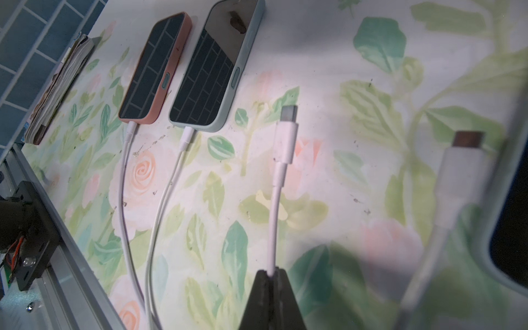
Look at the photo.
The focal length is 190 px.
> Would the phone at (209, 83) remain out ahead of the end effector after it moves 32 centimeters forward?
No.
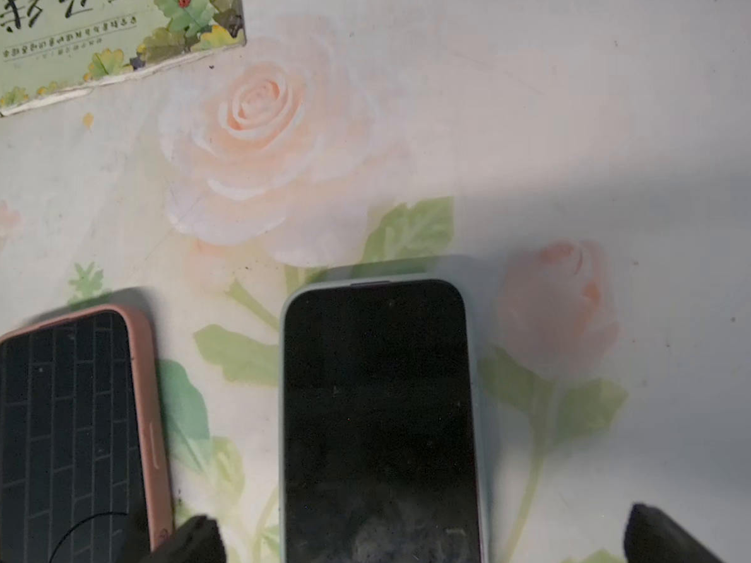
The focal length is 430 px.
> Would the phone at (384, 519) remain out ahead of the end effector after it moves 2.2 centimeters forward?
Yes.
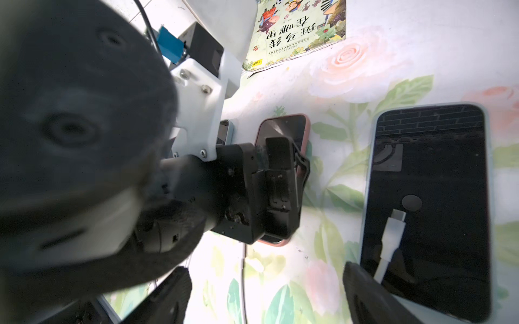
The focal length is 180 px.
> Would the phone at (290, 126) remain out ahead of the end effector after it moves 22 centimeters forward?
No.
